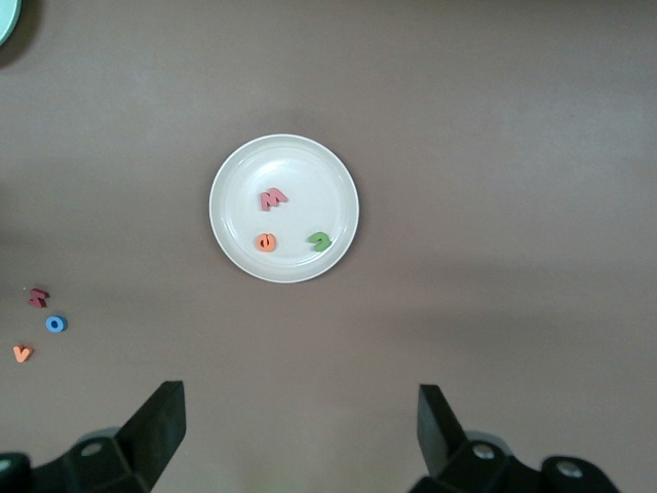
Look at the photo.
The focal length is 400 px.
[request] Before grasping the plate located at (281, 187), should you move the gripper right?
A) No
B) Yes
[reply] A
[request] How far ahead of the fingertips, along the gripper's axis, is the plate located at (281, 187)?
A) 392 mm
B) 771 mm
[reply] A
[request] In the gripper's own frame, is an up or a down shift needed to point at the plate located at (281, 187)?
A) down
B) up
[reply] B
